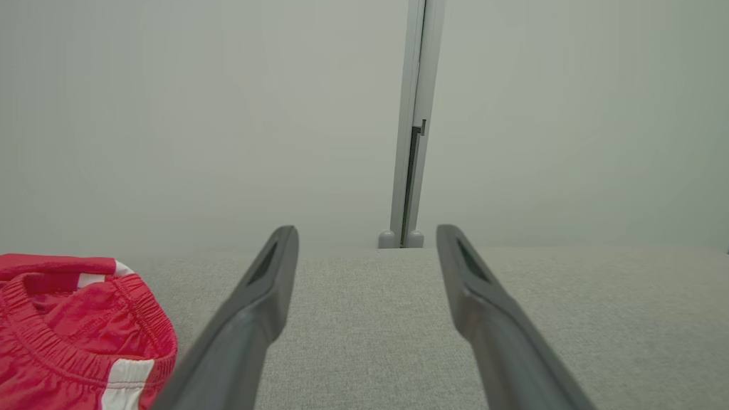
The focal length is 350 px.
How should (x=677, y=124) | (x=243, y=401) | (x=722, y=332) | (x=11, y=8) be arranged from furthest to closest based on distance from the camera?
(x=677, y=124) → (x=11, y=8) → (x=722, y=332) → (x=243, y=401)

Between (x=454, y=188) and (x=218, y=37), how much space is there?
0.570m

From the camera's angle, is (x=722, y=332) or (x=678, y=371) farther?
(x=722, y=332)

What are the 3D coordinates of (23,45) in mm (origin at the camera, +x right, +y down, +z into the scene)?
(-596, -278, 600)

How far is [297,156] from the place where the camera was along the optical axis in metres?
0.739

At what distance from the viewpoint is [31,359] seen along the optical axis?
0.687 feet

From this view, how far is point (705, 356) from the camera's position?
0.293m

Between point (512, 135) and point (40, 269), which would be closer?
point (40, 269)

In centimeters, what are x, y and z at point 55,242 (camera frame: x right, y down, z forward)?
(-65.4, 7.9, 74.0)

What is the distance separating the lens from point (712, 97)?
771 mm

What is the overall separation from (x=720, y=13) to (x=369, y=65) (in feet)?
2.588

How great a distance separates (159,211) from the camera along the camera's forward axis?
29.41 inches

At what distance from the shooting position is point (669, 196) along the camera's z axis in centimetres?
86.4

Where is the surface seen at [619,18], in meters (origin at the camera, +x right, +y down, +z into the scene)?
(0.534, -0.392, 0.700)

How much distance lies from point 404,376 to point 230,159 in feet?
1.949

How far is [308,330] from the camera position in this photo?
1.033 ft

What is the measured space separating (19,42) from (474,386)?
2.860 ft

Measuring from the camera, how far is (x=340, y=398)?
25.0 cm

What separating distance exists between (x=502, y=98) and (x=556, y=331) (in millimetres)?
559

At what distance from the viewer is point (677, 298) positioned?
385 mm

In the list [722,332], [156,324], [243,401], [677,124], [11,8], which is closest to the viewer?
[243,401]

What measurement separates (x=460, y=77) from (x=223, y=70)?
46.6 centimetres

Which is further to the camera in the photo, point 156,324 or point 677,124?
point 677,124
